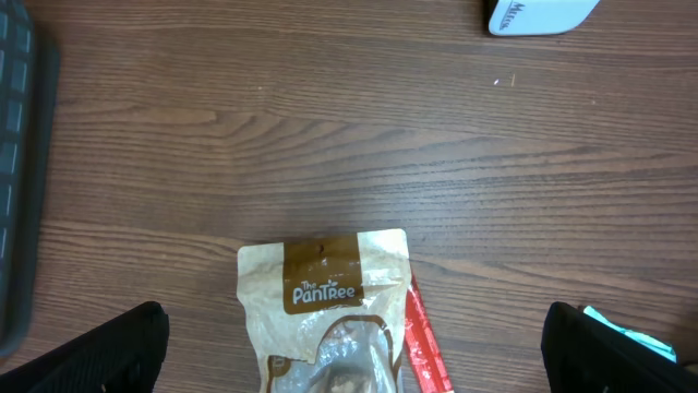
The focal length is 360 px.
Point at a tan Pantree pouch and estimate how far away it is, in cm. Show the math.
Location: (323, 285)
Edges: (245, 311), (404, 311)
Apparent size = 404 − 245 = 159 px
Real size ≈ 14.2 cm
Depth = focal length × real size / apparent size = 360 × 14.2 / 159 = 32.2 cm
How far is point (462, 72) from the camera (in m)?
0.350
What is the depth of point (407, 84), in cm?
35.0
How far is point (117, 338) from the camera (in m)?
0.075
